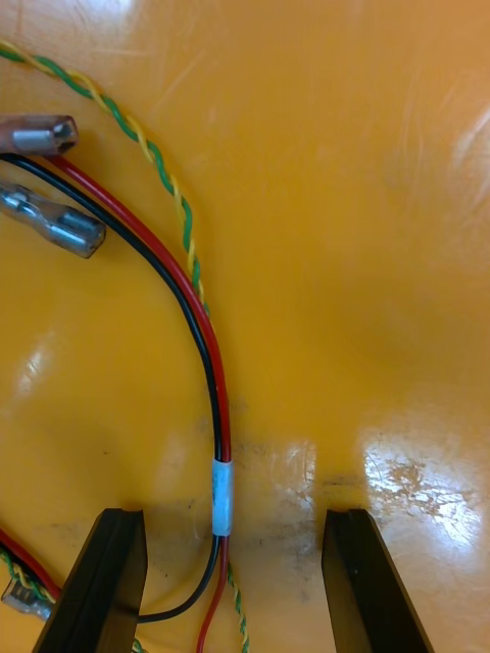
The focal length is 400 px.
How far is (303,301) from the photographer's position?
0.248 feet

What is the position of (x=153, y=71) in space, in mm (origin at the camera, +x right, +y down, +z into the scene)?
(-13, -40, 62)

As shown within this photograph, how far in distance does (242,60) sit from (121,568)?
0.10 metres

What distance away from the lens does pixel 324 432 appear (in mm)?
87

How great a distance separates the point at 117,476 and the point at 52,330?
0.04m

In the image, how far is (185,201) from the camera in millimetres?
69

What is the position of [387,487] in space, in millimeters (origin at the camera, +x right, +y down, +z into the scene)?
(35, 37, 92)

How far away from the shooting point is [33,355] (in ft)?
0.28

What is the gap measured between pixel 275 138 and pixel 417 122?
2.2 cm

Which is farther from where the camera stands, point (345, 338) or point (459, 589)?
point (459, 589)

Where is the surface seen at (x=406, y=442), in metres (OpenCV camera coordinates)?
(0.037, 0.025, 0.087)

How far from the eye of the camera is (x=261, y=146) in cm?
6.5

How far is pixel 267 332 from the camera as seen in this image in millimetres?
78

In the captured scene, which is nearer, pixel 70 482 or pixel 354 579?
pixel 354 579

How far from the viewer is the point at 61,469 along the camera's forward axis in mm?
98

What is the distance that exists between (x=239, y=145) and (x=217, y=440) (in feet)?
0.19

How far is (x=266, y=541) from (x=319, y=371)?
51mm

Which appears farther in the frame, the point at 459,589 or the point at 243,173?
the point at 459,589

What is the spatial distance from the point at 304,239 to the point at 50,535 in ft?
0.34

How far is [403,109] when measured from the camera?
6.1cm

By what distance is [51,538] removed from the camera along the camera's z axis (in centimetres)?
10.8
